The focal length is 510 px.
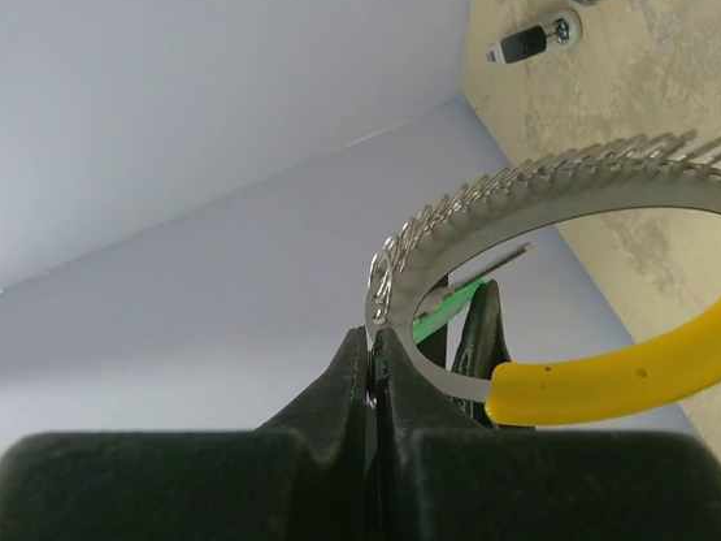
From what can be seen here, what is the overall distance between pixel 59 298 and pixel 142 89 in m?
0.37

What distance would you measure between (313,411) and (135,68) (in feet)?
2.00

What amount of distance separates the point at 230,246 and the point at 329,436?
0.76 meters

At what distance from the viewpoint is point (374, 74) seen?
2.476 feet

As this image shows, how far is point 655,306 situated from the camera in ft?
1.94

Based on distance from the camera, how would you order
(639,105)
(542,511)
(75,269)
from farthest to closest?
1. (75,269)
2. (639,105)
3. (542,511)

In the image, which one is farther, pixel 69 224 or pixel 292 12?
pixel 69 224

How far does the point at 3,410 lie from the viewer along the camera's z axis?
72.6 cm

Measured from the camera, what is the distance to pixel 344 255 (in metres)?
0.79

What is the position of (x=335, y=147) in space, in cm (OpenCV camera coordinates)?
(-4.0, -20.3, 85.8)

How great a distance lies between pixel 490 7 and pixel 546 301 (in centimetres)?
40.0

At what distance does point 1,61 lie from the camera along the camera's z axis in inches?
20.52

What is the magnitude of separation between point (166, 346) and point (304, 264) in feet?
0.77

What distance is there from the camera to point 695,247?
48.9cm

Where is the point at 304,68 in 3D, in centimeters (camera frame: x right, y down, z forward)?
(-7.4, -26.8, 68.9)

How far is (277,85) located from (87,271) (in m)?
0.41

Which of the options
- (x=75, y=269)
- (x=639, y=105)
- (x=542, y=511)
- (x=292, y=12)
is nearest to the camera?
(x=542, y=511)

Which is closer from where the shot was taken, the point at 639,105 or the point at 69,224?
the point at 639,105

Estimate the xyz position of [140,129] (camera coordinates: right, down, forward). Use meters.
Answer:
(-0.279, -0.179, 0.662)

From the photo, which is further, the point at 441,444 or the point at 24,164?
the point at 24,164

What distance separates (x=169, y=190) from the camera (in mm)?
779

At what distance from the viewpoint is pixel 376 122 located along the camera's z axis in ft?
2.78

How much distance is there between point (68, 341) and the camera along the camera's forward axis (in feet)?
2.50
